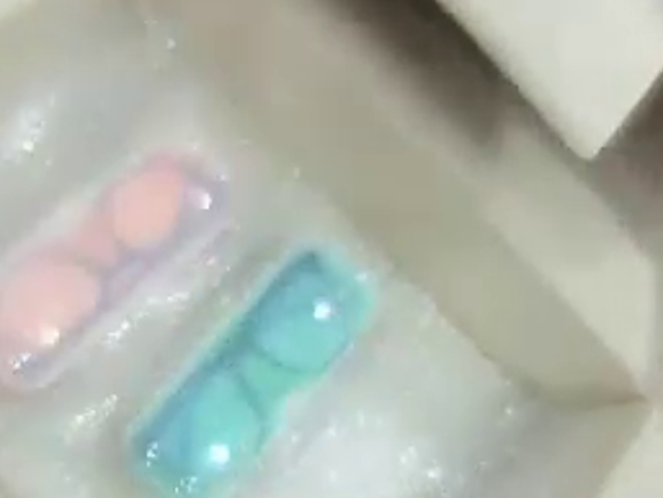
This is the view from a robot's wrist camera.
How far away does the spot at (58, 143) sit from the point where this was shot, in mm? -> 490
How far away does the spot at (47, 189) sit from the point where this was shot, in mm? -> 481
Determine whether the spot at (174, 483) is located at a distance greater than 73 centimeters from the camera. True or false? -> false
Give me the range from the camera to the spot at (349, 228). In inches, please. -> 21.2
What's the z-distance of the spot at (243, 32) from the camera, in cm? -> 49.9
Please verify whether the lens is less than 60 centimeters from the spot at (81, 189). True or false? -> true
